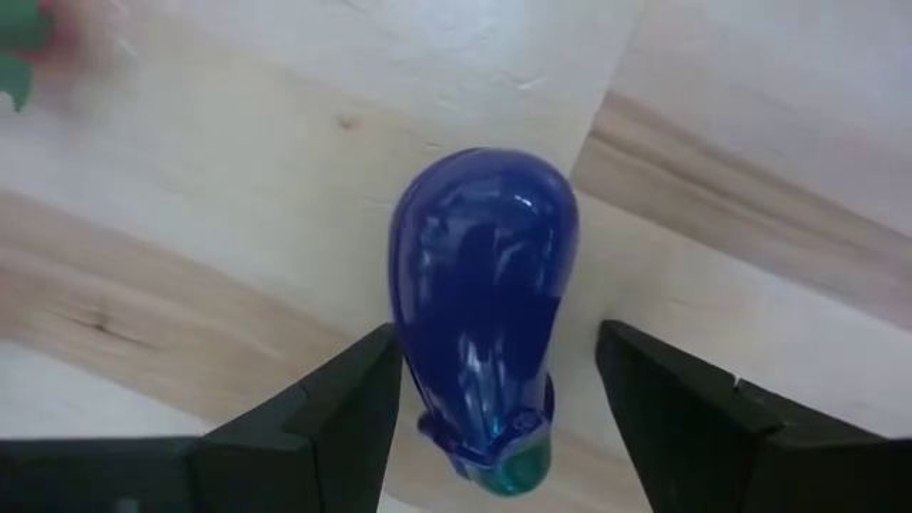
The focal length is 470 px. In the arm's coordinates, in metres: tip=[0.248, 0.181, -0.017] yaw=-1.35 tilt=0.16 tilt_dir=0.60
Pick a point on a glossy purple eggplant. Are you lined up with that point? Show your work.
Glossy purple eggplant: pixel (482, 232)
Spot straight below the gripper: (502, 337)
Gap right in the image ≈ -0.004 m
Gap up in the image ≈ 0.028 m
Image right, in the arm's axes = (cos(yaw), sin(yaw)) = (cos(-1.35), sin(-1.35)) = (0.219, -0.976)
Image up, in the arm's axes = (-sin(yaw), cos(yaw)) = (0.976, 0.219)
Move = gap right × image right + gap up × image up = -0.004 × (0.219, -0.976) + 0.028 × (0.976, 0.219) = (0.026, 0.010) m
New position = tip + move = (0.248, 0.181) + (0.026, 0.010) = (0.274, 0.191) m
Length of the move = √(0.026² + 0.010²) = 0.028 m
Lined up (within 0.02 m)? 0.028 ≥ 0.02, so no
